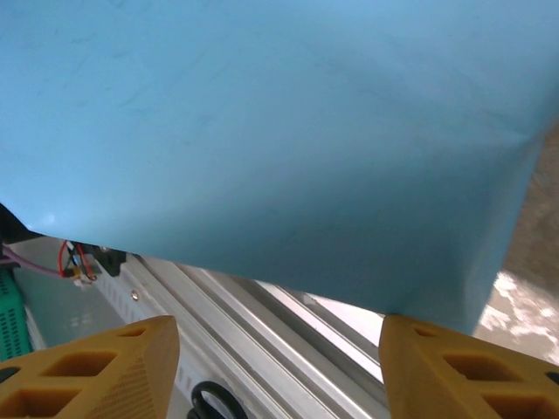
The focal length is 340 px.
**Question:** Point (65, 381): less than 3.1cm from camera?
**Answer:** No

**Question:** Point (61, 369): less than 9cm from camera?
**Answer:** Yes

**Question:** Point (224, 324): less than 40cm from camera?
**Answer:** Yes

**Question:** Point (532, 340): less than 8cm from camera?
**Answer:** No

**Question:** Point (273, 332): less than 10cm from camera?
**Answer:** No

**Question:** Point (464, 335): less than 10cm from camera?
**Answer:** Yes

